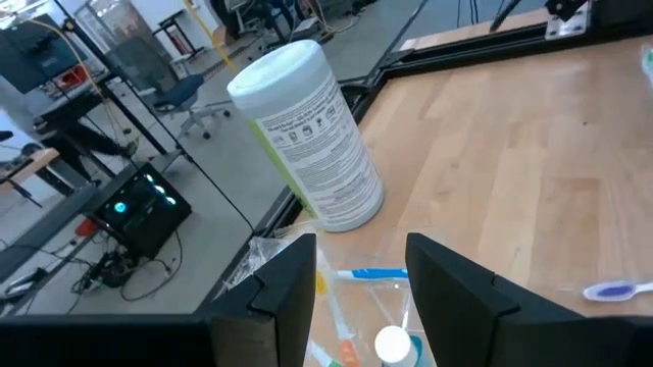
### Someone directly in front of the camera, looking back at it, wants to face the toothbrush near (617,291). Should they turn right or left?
left

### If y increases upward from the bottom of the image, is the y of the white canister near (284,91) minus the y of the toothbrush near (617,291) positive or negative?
positive

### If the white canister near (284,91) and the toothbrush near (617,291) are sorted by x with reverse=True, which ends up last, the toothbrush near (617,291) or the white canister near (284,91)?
the white canister

